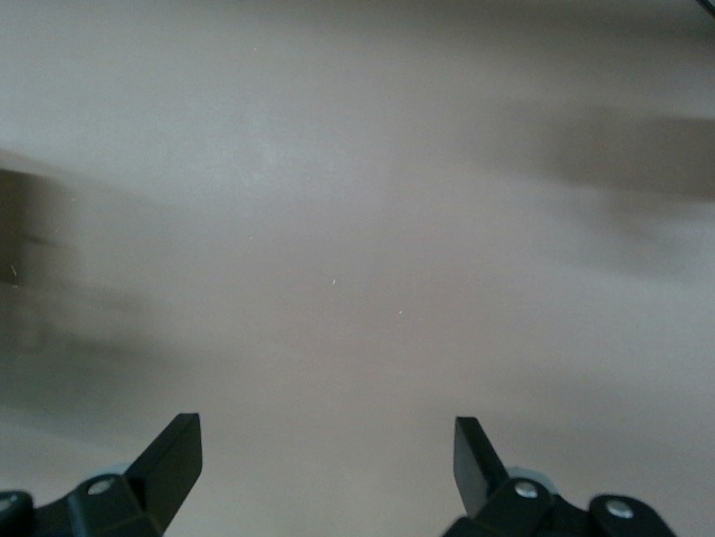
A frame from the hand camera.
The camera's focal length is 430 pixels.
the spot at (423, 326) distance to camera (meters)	0.579
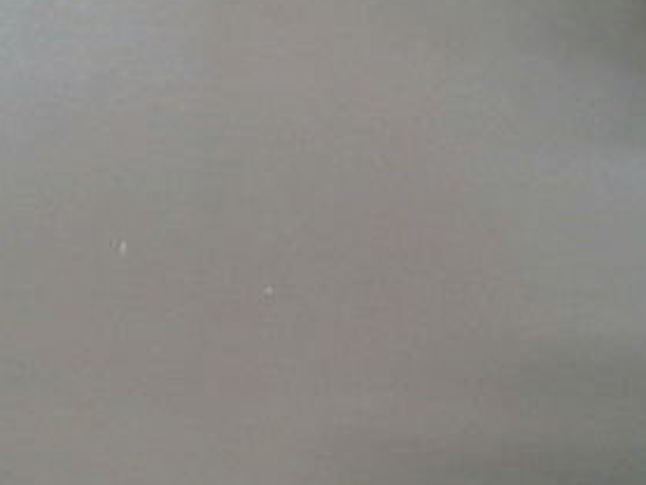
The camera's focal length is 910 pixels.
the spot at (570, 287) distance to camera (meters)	0.596
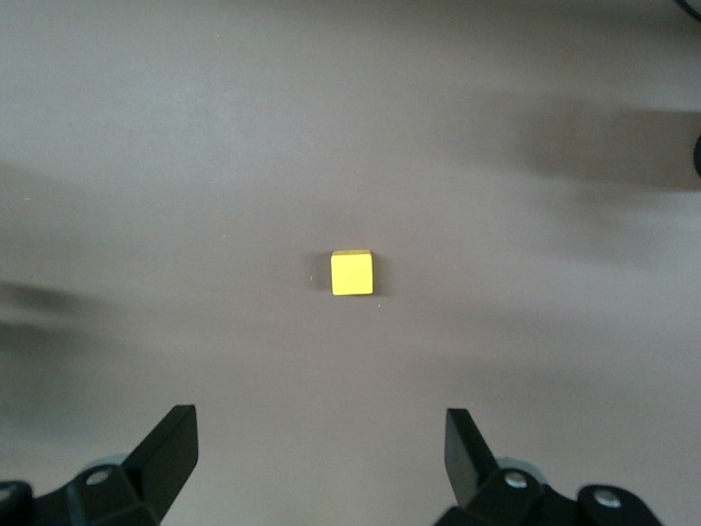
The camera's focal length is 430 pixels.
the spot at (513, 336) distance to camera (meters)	0.574
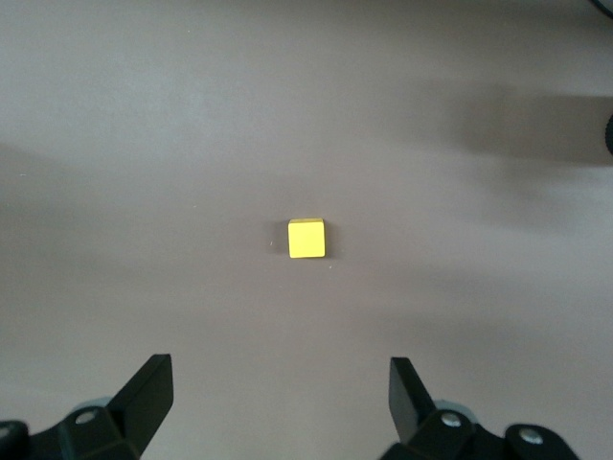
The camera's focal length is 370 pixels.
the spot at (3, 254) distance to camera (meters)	0.601
